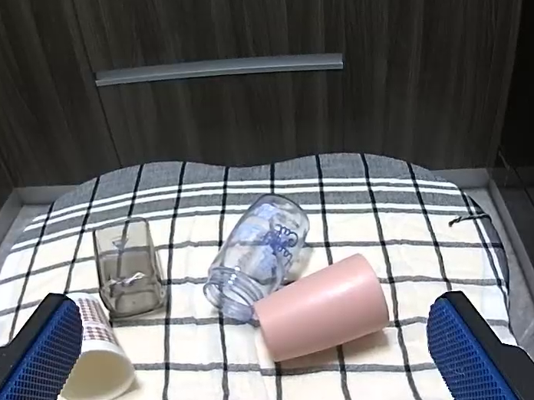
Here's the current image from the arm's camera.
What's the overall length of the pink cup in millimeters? 108 millimetres
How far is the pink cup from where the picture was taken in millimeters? 385 millimetres
